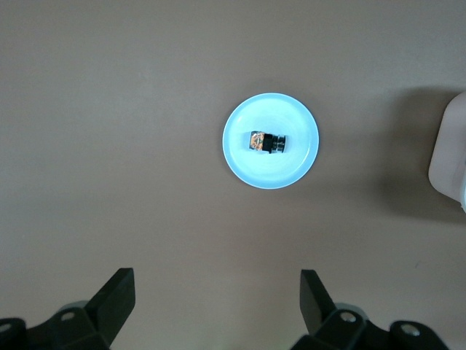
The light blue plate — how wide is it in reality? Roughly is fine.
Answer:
0.19 meters
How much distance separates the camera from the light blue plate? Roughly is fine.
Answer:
0.55 meters
